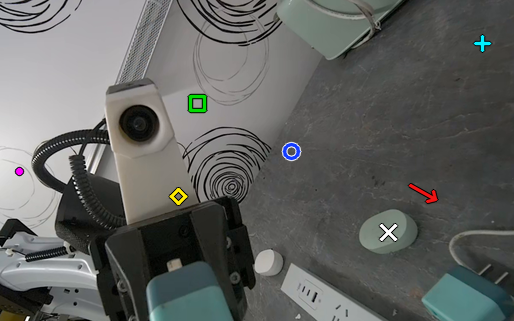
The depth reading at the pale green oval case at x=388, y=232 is 37.9 cm.
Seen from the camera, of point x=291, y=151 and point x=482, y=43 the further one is point x=291, y=151.
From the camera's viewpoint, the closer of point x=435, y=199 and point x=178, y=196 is point x=178, y=196.
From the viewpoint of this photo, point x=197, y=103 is 76.6 cm away.
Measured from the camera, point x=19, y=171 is 64.2 cm away.
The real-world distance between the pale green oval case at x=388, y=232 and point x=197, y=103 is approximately 54.9 cm.
